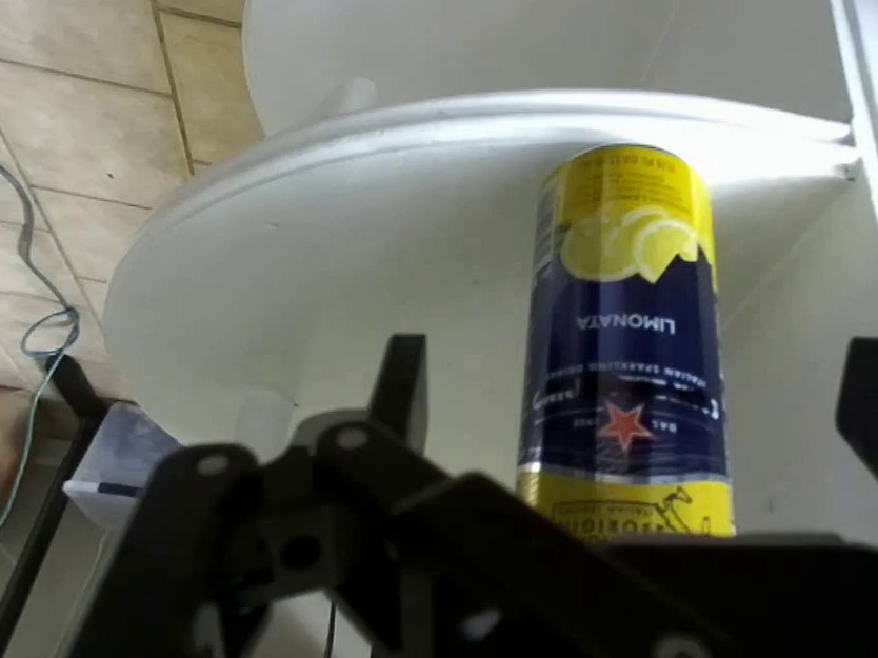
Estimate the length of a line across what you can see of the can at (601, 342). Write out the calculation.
Real size ≈ 5.3 cm
Edges: (528, 344), (718, 339)
Size in pixels = √((718 - 528)² + (344 - 339)²) = 190 px
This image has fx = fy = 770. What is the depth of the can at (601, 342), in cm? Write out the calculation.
Distance = focal length × real size / size in pixels = 770 × 5.3 / 190 = 21.5 cm
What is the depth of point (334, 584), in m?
0.12
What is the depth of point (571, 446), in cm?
19.3
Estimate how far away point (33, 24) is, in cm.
109.3
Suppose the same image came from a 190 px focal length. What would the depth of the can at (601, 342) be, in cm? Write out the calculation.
Distance = focal length × real size / size in pixels = 190 × 5.3 / 190 = 5.3 cm
